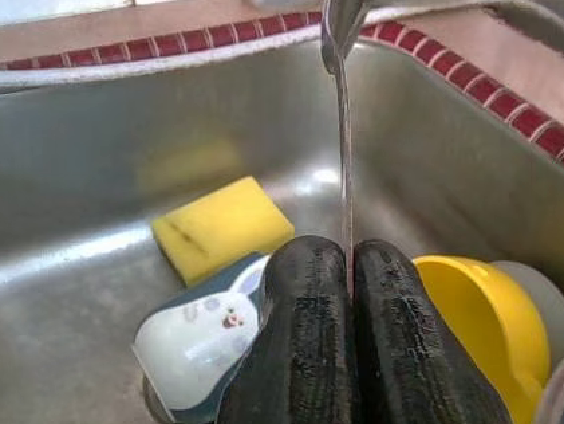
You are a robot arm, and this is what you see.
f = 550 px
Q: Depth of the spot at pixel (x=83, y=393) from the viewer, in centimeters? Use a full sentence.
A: The camera is separated from the spot at pixel (x=83, y=393) by 34.3 centimeters.
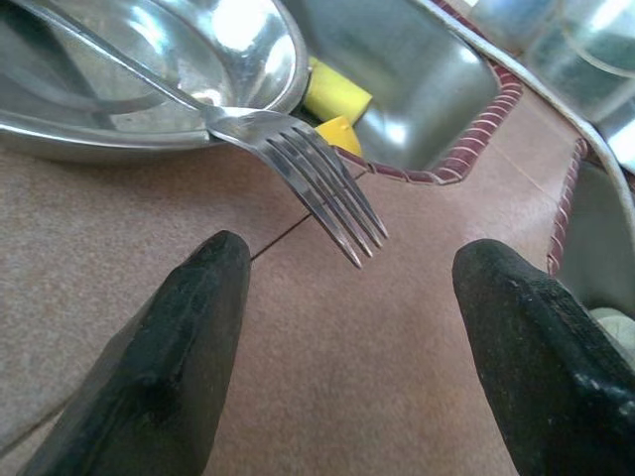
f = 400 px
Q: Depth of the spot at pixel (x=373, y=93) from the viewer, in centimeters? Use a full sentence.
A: The camera is separated from the spot at pixel (x=373, y=93) by 47.5 centimeters.
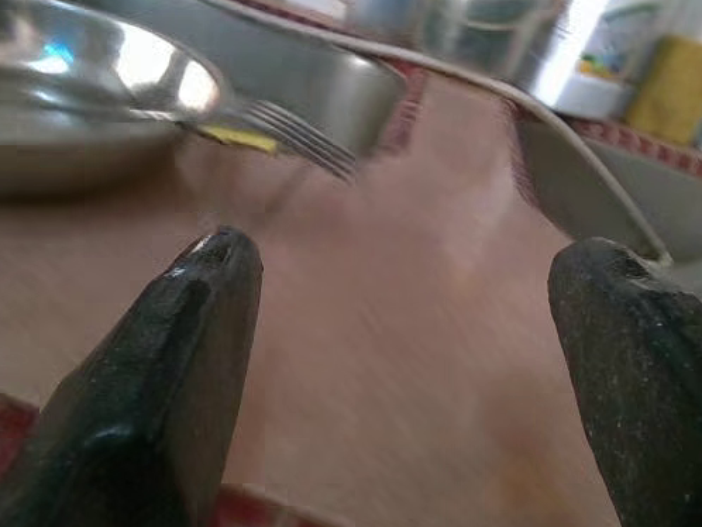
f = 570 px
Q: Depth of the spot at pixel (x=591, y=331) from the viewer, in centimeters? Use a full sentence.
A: The camera is separated from the spot at pixel (x=591, y=331) by 8.7 centimeters.
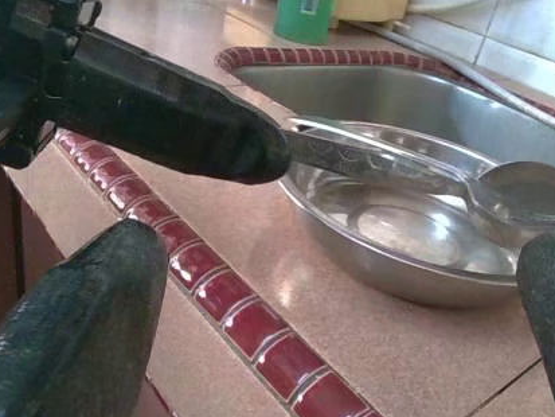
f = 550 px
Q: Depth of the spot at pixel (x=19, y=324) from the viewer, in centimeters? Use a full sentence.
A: The camera is separated from the spot at pixel (x=19, y=324) by 6.5 centimeters.
